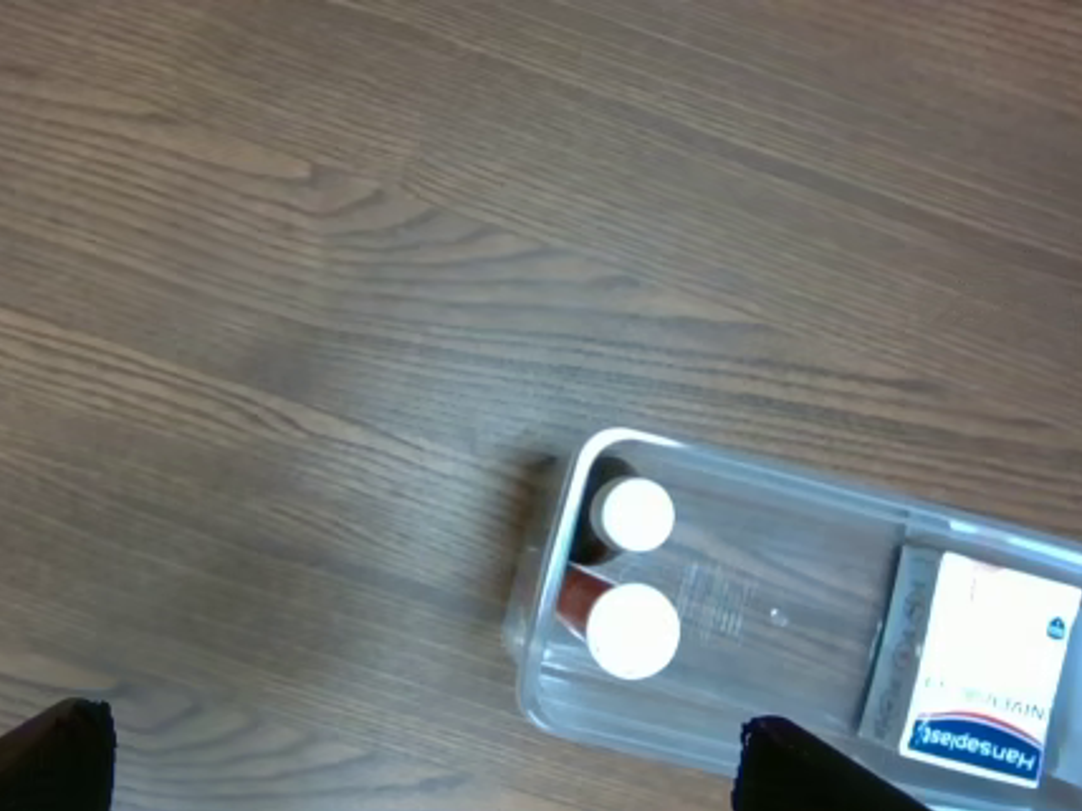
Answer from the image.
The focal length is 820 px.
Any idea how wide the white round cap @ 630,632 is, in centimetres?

Roughly 3.5 cm.

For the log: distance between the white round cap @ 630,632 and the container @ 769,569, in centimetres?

approx 19.2 cm

